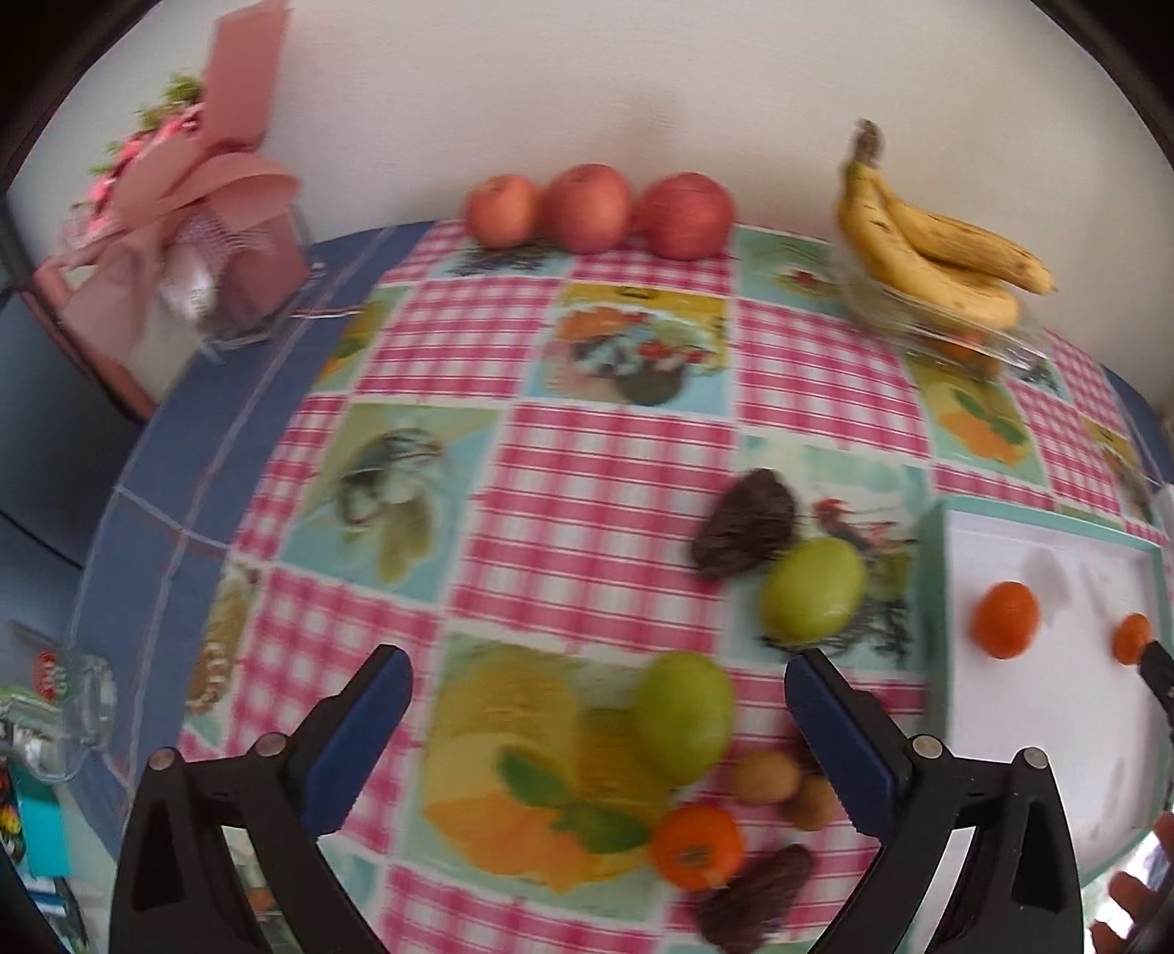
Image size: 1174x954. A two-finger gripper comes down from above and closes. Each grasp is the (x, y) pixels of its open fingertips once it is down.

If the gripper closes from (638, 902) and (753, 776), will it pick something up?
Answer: No

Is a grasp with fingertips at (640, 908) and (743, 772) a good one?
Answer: No

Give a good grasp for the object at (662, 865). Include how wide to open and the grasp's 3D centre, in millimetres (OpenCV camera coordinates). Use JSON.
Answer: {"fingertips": [[602, 861], [778, 820]], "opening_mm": 72, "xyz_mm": [38, 128, 140]}

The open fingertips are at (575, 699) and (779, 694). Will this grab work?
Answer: Yes

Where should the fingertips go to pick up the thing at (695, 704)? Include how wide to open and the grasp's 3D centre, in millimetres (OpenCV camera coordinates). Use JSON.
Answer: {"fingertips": [[591, 699], [765, 727]], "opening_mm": 72, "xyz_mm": [34, 78, 164]}

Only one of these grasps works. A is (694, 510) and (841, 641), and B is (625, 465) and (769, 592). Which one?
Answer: A

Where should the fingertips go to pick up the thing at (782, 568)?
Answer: [[724, 627], [812, 520]]

